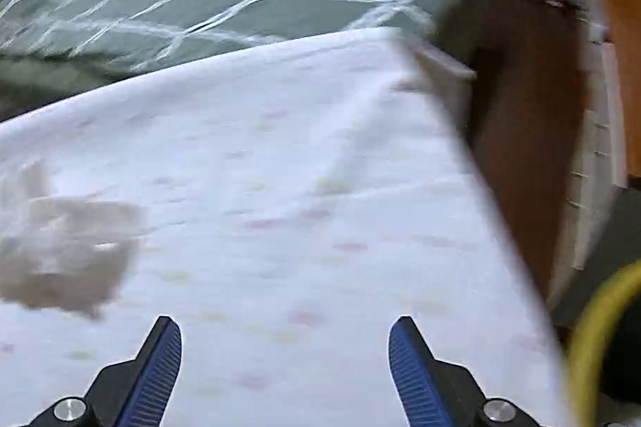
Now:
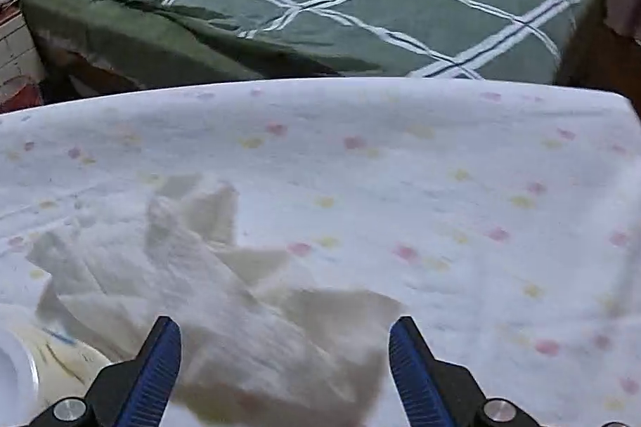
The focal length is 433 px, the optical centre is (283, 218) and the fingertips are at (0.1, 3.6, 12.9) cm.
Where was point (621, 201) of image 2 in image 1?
[354, 105]
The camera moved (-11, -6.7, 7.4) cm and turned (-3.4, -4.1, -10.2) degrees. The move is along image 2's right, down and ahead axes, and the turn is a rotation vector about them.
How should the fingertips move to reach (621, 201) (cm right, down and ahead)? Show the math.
In image 1: (354, 105)
Lens distortion: too large to triangulate
Depth ~ 18.6 cm
Right of the camera ~ 18.8 cm
Down from the camera ~ -1.0 cm
From the fingertips = (right, down, depth) - fingertips = (18.8, -1.0, 18.6) - (0.1, 3.6, 12.9) = (18.7, -4.6, 5.7) cm
Between the fingers? no
